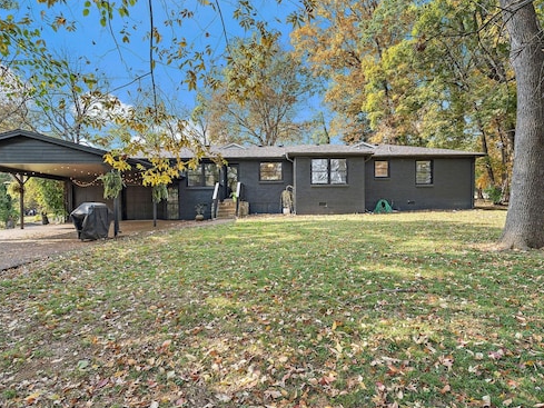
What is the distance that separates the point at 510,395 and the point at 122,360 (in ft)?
10.2

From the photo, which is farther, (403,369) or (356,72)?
(356,72)

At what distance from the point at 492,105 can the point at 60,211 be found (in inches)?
995

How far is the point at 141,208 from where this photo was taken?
1824 centimetres

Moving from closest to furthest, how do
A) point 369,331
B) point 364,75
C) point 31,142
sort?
point 369,331, point 31,142, point 364,75

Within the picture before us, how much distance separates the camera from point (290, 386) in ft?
7.71

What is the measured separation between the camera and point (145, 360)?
9.20 ft

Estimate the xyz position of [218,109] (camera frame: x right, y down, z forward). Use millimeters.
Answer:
(-4559, -8060, 26889)

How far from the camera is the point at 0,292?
193 inches

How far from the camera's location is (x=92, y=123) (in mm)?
4129

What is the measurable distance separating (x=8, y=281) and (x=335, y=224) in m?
8.99

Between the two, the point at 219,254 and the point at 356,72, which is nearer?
the point at 219,254

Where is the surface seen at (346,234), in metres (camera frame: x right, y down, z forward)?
(2.12, 0.86, 8.77)

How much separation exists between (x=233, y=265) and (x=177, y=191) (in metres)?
12.6

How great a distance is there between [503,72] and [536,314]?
66.0ft

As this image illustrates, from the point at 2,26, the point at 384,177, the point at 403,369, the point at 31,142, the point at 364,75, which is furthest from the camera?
the point at 364,75

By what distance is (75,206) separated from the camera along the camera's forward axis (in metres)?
18.8

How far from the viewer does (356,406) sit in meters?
2.10

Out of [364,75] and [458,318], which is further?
[364,75]

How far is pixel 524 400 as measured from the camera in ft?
6.77

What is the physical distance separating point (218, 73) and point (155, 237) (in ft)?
22.8

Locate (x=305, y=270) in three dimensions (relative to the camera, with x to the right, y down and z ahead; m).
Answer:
(0.57, 1.14, 5.25)

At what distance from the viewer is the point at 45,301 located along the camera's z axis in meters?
4.44
